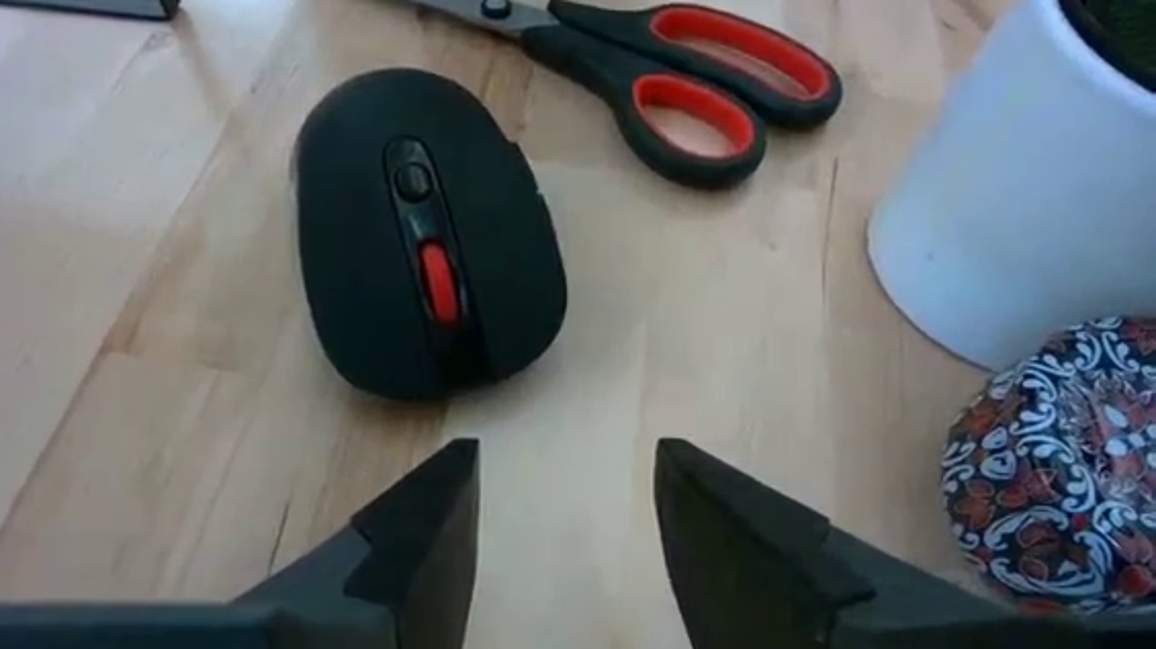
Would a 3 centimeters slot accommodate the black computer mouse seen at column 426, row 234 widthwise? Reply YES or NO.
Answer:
NO
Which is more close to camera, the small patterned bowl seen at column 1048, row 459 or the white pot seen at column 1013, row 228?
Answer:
the small patterned bowl
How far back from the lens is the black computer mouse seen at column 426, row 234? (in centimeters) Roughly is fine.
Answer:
around 15 centimeters
